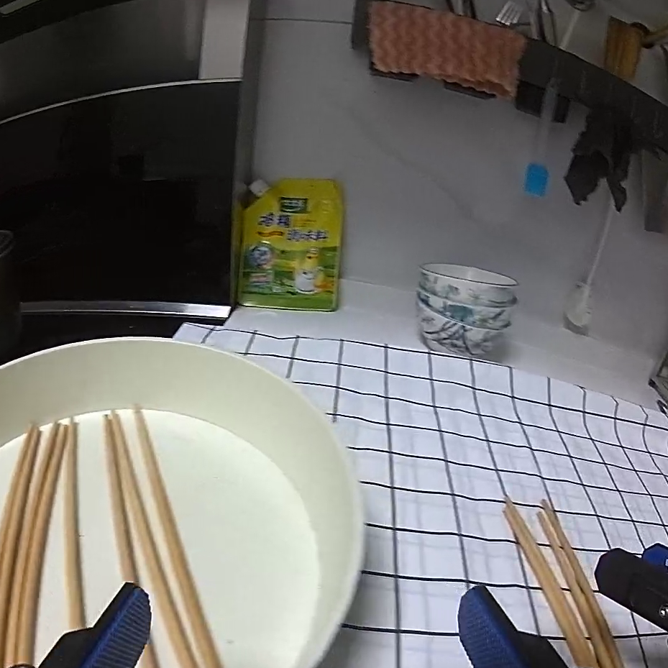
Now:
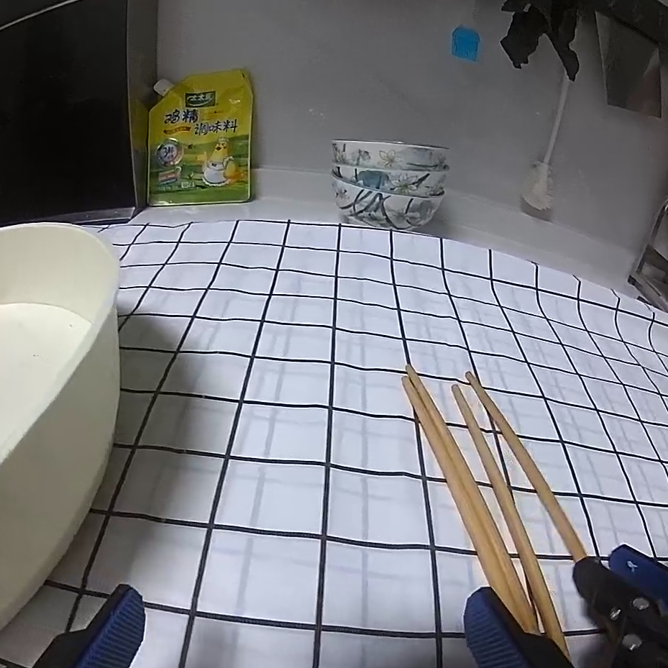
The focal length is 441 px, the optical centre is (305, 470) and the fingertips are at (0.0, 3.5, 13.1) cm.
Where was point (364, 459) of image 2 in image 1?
[489, 576]
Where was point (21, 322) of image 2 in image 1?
[181, 435]
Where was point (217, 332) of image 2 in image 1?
[356, 461]
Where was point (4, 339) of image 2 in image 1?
[169, 451]
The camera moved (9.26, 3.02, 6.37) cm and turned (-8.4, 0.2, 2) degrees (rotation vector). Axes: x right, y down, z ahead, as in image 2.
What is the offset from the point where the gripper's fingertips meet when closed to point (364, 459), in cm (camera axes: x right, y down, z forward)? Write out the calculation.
In image 1: (489, 576)
Lens distortion: too large to triangulate
Depth ≈ 20.9 cm
Right of the camera = (x - centre x) * depth / focal length = (364 - 305) * 20.9 / 441 = 2.8 cm
Down from the camera = (y - centre y) * depth / focal length = (459 - 470) * 20.9 / 441 = -0.5 cm
From the fingertips = (right, down, depth) - fingertips = (2.8, -0.5, 20.9) - (0.0, 3.5, 13.1) = (2.8, -4.0, 7.8) cm
Between the fingers? no
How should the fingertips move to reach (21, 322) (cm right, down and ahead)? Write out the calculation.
In image 1: (181, 435)
Lens distortion: too large to triangulate
Depth ≈ 22.6 cm
Right of the camera ≈ -18.1 cm
Down from the camera ≈ -9.4 cm
From the fingertips = (right, down, depth) - fingertips = (-18.1, -9.4, 22.6) - (0.0, 3.5, 13.1) = (-18.1, -12.9, 9.5) cm
Between the fingers? no
